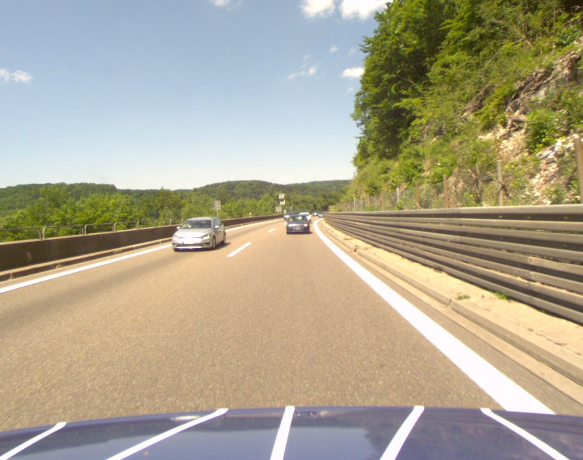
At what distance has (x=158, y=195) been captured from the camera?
50817mm

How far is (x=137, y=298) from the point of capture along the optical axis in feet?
25.8

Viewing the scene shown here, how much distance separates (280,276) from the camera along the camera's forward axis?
10.0 metres

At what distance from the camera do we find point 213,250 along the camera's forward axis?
651 inches

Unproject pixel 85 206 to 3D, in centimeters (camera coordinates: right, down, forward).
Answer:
(-1399, -158, 2581)

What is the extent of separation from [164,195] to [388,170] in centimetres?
3090

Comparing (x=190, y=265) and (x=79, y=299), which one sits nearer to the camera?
(x=79, y=299)

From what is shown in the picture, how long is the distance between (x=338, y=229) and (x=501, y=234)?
22680 mm

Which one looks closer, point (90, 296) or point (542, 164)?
point (90, 296)

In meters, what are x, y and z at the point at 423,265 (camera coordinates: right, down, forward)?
(3.13, 0.82, 9.10)

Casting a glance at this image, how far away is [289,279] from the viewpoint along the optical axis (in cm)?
941

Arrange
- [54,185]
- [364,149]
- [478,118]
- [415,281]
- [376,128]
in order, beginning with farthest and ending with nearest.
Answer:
[364,149]
[376,128]
[54,185]
[478,118]
[415,281]

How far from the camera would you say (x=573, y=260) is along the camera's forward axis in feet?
14.1

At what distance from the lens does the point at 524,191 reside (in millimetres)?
8053

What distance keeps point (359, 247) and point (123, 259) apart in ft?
30.5

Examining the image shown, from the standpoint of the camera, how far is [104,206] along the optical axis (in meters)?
27.3

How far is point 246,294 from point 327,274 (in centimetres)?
280

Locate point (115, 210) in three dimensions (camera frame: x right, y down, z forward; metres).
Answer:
(-13.76, -1.55, 29.74)

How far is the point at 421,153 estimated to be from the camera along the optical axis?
22.7 metres

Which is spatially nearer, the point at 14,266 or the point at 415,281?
the point at 415,281

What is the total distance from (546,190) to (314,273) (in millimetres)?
5818

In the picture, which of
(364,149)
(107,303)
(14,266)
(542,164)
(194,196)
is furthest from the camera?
(364,149)

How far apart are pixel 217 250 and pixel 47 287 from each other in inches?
342
